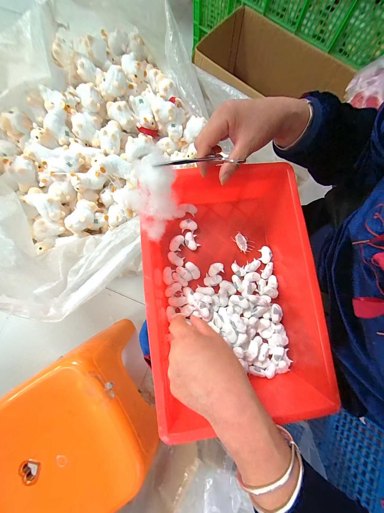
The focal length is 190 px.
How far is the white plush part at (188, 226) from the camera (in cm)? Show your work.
Edges: (179, 225), (197, 225)
Real size ≈ 3.4 cm
Size in the image = 197 - 179 = 18 px
Distance from the camera = focal length * real size / size in the image = 190 * 3.4 / 18 = 35.9 cm
